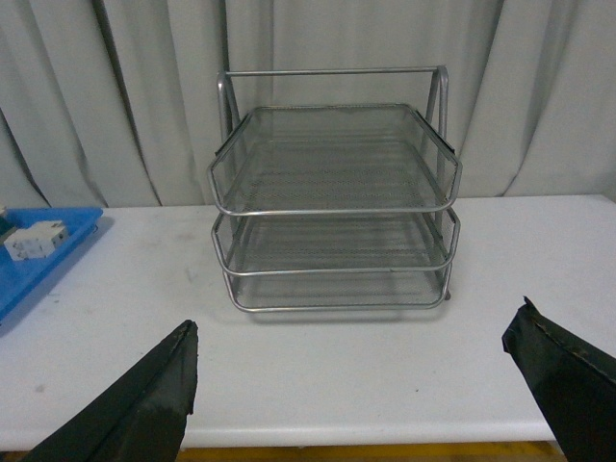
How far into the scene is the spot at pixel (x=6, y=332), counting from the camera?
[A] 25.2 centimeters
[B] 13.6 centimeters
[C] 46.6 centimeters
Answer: [C]
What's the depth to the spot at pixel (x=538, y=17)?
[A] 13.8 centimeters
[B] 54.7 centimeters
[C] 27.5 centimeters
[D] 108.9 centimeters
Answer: [B]
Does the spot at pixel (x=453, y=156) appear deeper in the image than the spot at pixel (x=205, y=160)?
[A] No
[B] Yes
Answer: [A]
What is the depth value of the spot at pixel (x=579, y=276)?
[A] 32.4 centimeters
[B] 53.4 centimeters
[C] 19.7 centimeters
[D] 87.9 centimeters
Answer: [B]
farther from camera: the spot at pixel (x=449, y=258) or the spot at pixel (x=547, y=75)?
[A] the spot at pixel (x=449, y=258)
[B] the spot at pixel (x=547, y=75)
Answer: [B]
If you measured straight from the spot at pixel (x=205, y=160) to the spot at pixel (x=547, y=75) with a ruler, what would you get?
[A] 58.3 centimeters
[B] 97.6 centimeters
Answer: [A]
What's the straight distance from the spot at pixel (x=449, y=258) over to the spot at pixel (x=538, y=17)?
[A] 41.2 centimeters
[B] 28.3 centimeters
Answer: [A]
